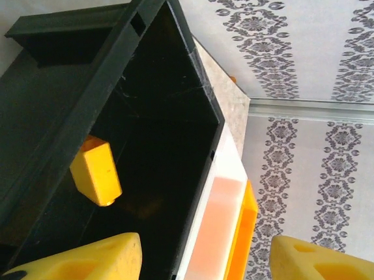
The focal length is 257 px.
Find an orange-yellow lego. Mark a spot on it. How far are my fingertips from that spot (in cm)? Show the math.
Where the fingertips would meet: at (206, 246), depth ≈ 9.4 cm
Orange-yellow lego: at (96, 171), depth ≈ 14.6 cm
Forward = object depth - fingertip depth = 14.6 - 9.4 = 5.2 cm
Right of the fingertips ≈ -6.2 cm
Down from the fingertips ≈ -2.4 cm
Total distance = sqrt(forward^2 + right^2 + down^2) = sqrt(5.2^2 + (-6.2)^2 + (-2.4)^2) = 8.4 cm
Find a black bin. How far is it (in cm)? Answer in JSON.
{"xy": [155, 125], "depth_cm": 20.9}
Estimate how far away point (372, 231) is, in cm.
53.4
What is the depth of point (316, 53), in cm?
33.9
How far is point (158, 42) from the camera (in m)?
0.14
